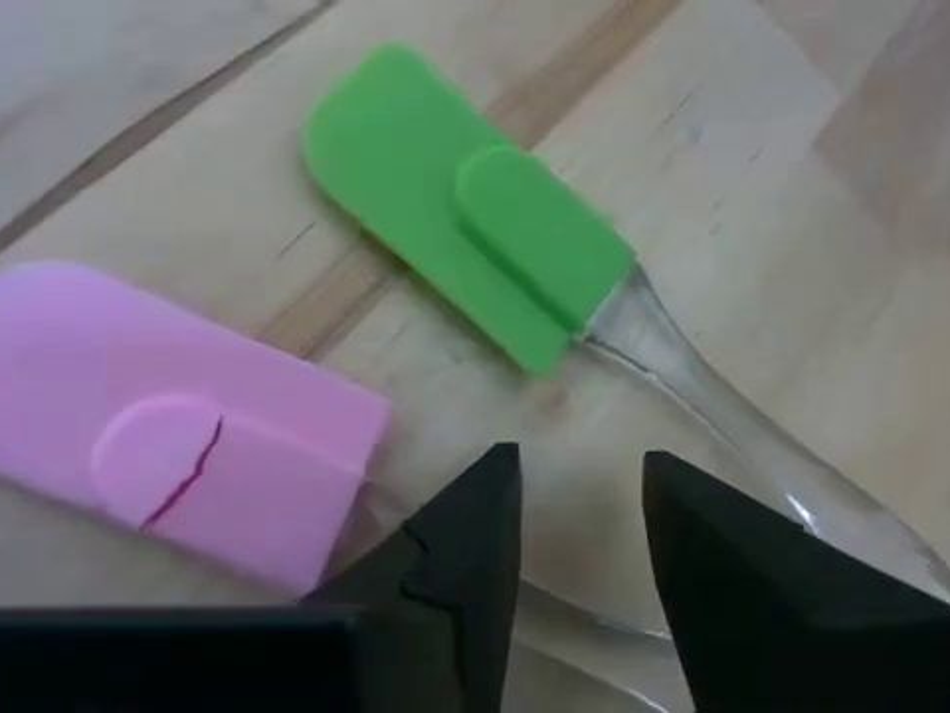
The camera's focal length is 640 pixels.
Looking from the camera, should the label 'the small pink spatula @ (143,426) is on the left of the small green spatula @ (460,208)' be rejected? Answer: No
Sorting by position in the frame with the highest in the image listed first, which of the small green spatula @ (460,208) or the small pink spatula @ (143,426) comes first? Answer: The small green spatula
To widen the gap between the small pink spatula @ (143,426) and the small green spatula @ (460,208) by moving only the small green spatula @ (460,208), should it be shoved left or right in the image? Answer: Right
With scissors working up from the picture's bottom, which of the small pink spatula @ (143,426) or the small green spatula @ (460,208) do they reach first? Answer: The small pink spatula
